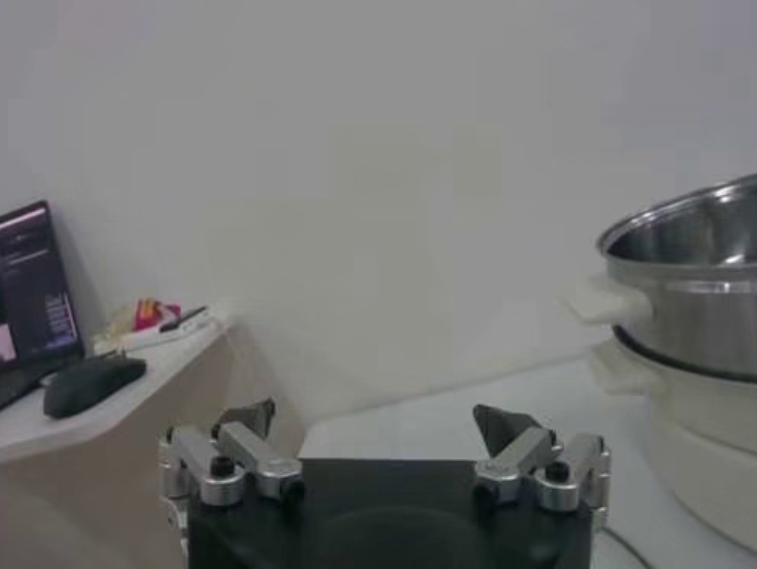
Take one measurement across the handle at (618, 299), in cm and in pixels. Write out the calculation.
Physical size ≈ 6.0 cm
Opposite edges: (564, 299), (648, 299)
Apparent size = 648 - 564 = 84 px
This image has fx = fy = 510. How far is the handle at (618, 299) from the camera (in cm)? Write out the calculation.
Distance from the camera = focal length · physical size / apparent size = 510 · 6.0 / 84 = 36.4 cm
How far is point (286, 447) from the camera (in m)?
0.82
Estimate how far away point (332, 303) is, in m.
0.76
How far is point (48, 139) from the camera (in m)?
0.77
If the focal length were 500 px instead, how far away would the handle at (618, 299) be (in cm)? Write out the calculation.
Distance from the camera = focal length · physical size / apparent size = 500 · 6.0 / 84 = 35.7 cm
